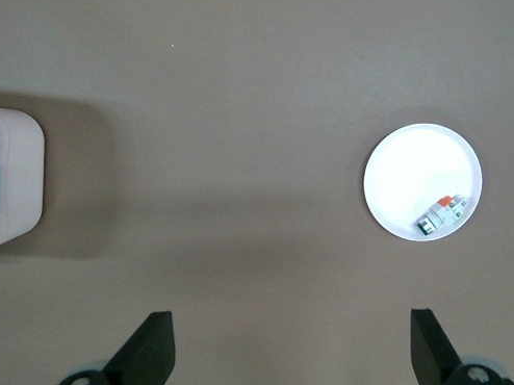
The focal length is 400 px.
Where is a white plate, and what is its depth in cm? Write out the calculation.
Position in the image: (423, 163)
Edges: (364, 182), (481, 182)
Apparent span = 481 − 364 = 117 px
True span ≈ 18.3 cm
Distance from the camera = focal length × true span / apparent span = 400 × 18.3 / 117 = 62.6 cm
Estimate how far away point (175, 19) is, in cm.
62.2
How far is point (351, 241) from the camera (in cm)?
65.5
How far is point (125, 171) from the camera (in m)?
0.64
